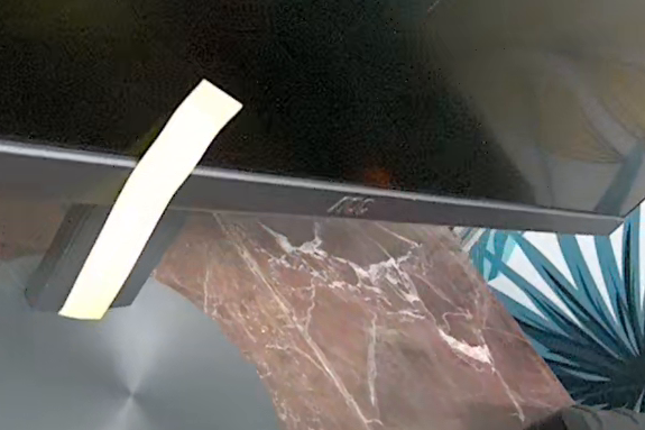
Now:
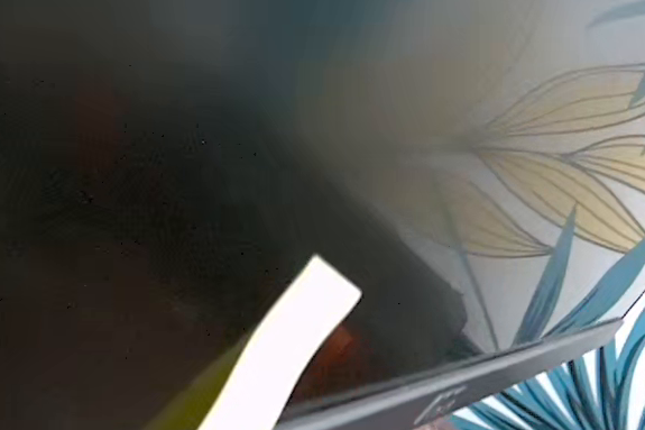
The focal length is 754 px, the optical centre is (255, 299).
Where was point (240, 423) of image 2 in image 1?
[173, 150]
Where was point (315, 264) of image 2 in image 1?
[209, 84]
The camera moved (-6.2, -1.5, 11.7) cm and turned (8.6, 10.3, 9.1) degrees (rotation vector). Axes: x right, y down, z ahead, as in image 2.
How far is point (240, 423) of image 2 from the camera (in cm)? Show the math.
Same point in image 1: (173, 150)
Lens distortion: small, but non-square pixels can throw off triangulation
Depth by eye ≈ 9.0 cm
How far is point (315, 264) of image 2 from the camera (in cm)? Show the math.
Same point in image 1: (209, 84)
Lens distortion: small, but non-square pixels can throw off triangulation
Depth by eye ≈ 8.7 cm
